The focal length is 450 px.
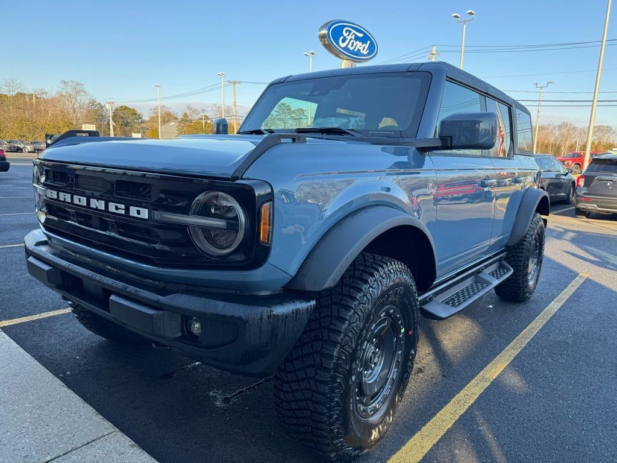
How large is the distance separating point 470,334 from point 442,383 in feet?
3.37

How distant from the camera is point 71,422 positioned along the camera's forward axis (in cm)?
231

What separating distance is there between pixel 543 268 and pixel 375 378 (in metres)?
5.11

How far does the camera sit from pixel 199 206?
1770 mm

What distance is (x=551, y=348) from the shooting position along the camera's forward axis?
3.64 m

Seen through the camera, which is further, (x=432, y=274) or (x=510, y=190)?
(x=510, y=190)

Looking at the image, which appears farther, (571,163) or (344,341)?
(571,163)

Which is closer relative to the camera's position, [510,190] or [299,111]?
[299,111]

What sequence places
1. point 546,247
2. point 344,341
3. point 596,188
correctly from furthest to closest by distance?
1. point 596,188
2. point 546,247
3. point 344,341

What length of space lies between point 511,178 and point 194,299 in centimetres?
347

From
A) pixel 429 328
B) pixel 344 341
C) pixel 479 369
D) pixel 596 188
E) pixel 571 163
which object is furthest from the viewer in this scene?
pixel 571 163

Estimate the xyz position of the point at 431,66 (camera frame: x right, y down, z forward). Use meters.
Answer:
(0.85, -1.14, 3.09)

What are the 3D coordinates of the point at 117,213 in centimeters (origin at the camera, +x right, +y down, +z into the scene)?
(-84, -8, 198)

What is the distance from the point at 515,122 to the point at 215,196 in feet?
13.2

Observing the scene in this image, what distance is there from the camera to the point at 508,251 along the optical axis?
14.9ft

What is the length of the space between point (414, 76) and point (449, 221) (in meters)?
1.02

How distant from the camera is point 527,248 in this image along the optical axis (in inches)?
178

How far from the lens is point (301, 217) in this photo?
6.00 ft

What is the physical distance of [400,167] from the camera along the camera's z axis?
8.09 ft

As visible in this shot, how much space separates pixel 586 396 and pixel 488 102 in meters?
2.47

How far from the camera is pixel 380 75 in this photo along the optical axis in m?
3.16

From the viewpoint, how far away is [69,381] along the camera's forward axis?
108 inches

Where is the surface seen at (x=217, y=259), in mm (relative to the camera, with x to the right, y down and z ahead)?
(-358, 110, 1758)
